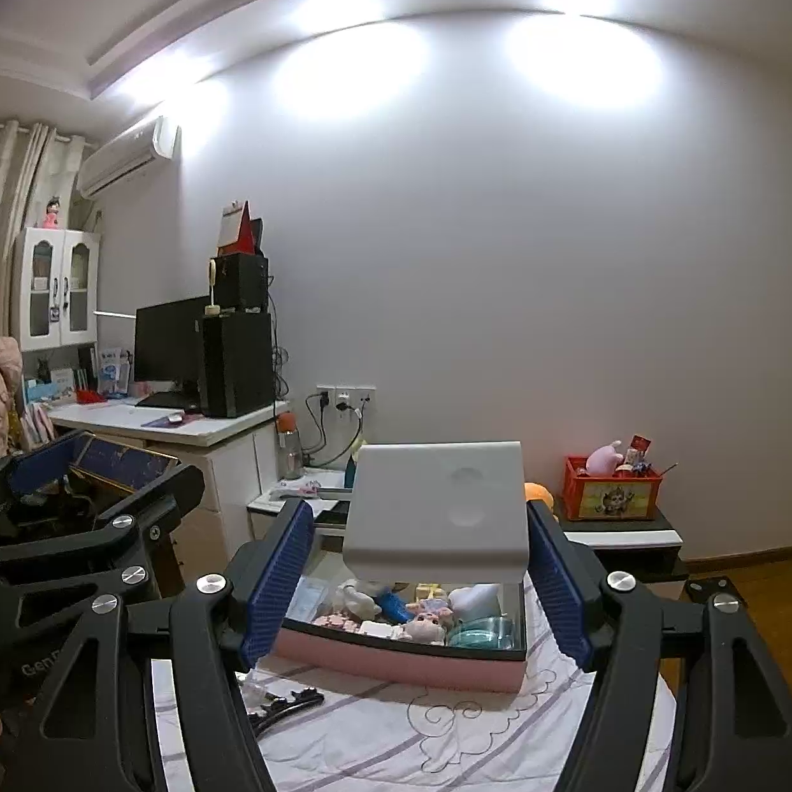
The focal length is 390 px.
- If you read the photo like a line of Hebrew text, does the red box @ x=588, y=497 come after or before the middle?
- Before
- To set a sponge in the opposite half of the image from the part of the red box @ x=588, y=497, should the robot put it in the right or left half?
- Left
